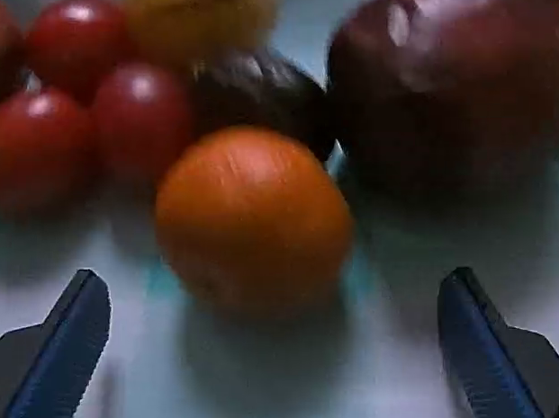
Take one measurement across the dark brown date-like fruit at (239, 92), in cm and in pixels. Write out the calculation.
Physical size ≈ 3.5 cm
Opposite edges: (192, 81), (329, 114)
Apparent size = sqrt((329 - 192)^2 + (114 - 81)^2) = 141 px
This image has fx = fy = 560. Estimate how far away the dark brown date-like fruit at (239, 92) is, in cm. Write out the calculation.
Distance from the camera = focal length * physical size / apparent size = 560 * 3.5 / 141 = 13.9 cm
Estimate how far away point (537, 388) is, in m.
0.072
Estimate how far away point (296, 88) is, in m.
0.127
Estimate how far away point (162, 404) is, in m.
0.117
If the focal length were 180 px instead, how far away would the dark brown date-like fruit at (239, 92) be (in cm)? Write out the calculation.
Distance from the camera = focal length * physical size / apparent size = 180 * 3.5 / 141 = 4.5 cm
